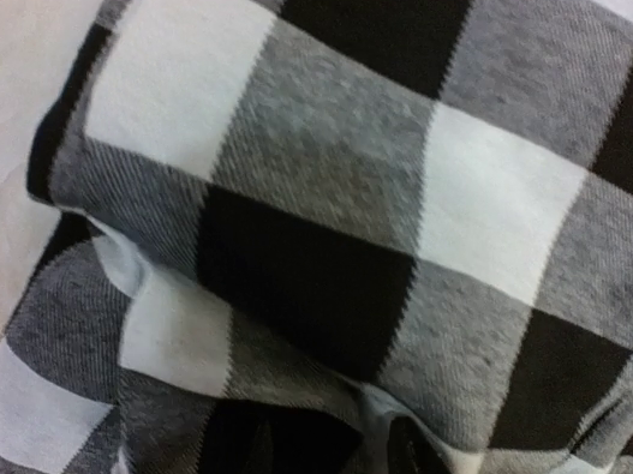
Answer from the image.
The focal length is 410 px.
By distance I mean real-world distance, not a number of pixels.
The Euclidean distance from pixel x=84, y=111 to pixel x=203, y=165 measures 4 cm.
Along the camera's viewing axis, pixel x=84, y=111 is 9 cm out.
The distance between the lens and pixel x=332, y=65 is 8 cm.
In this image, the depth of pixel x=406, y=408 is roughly 8 cm.
